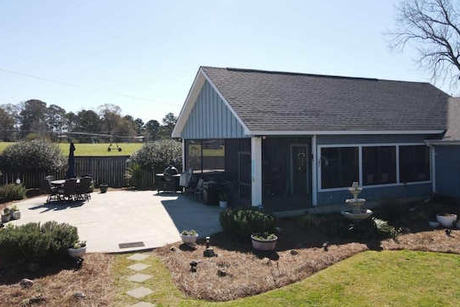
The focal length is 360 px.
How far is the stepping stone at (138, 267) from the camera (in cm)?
676.2
